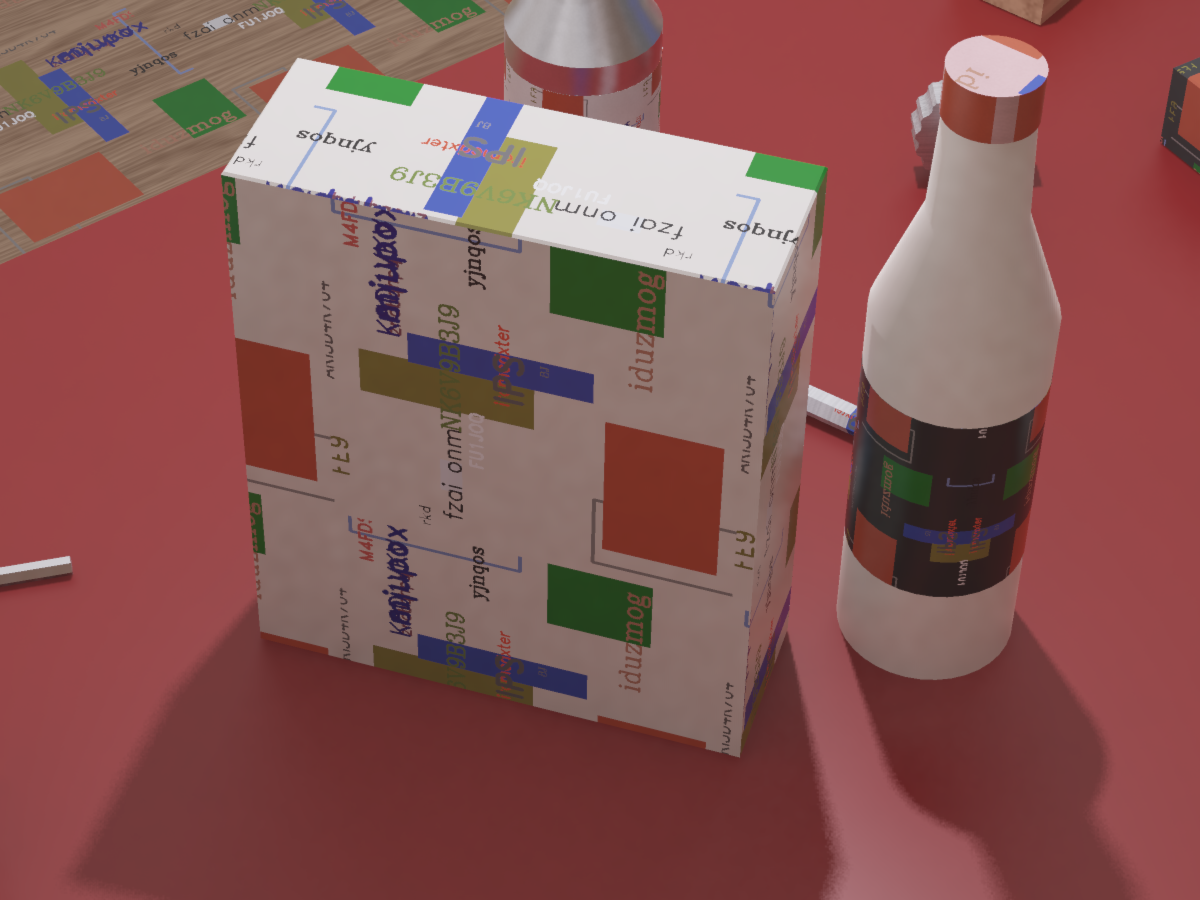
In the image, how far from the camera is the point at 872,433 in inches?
38.07

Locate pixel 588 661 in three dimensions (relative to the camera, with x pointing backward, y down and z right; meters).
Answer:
(-0.987, 0.068, -0.004)

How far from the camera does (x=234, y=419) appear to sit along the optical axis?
3.641ft

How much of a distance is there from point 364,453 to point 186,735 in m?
0.12

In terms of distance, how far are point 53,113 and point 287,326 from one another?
4.878ft

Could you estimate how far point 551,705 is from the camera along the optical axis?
100.7 centimetres

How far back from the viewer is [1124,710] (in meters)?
1.01

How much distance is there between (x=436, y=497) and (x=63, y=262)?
0.912ft

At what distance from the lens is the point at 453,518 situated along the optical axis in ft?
3.15

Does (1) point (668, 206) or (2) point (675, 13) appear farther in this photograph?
(2) point (675, 13)

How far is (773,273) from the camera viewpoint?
2.837 ft

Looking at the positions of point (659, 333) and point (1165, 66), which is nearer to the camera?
point (659, 333)

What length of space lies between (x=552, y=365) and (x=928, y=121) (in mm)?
338

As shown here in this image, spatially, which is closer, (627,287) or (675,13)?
(627,287)

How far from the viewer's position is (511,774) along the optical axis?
990mm

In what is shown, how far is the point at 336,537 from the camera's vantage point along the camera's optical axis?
38.77 inches

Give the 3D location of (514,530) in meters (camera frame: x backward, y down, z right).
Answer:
(-0.957, 0.025, -0.027)
